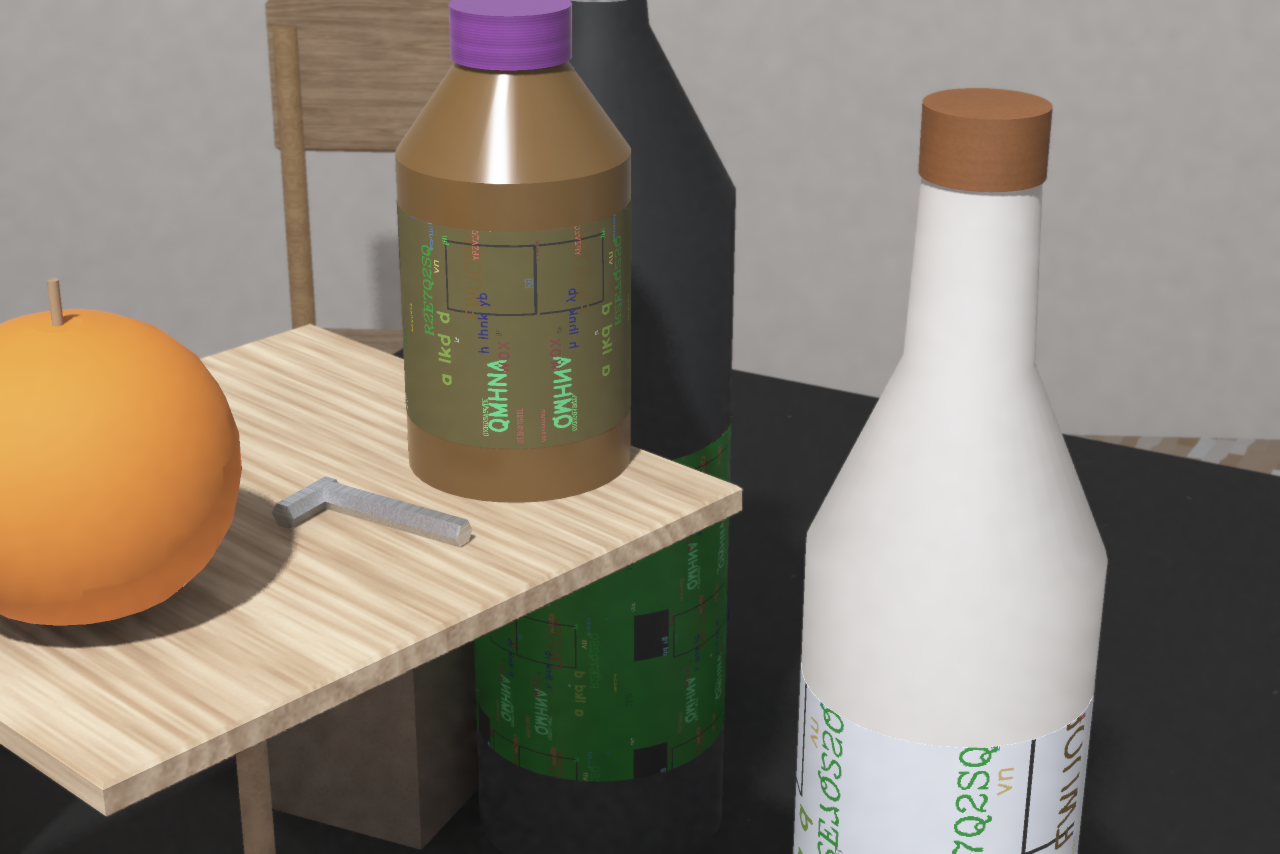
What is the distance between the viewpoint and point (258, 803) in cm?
54.9

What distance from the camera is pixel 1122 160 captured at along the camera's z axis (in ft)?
10.18

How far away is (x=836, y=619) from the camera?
504 millimetres

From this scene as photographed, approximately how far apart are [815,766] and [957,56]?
2.64 meters

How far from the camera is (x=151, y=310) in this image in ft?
10.77

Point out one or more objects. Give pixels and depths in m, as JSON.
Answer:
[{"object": "bottle", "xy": [956, 542], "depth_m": 0.484}]

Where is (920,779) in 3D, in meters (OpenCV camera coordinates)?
(0.069, 0.087, 0.504)

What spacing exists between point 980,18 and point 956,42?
0.162ft

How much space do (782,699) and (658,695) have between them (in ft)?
0.48

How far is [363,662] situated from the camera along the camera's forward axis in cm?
44.3

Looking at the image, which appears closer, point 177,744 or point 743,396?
point 177,744

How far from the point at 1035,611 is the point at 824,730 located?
0.218 feet

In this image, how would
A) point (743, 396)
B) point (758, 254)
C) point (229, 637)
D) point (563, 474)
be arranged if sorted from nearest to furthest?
point (229, 637) < point (563, 474) < point (743, 396) < point (758, 254)

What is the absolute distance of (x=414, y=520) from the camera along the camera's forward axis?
497 mm

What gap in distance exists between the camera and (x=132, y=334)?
1.452ft

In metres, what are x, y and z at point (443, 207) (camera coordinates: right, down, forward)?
(-0.047, -0.053, 0.491)

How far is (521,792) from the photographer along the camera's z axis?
0.69m
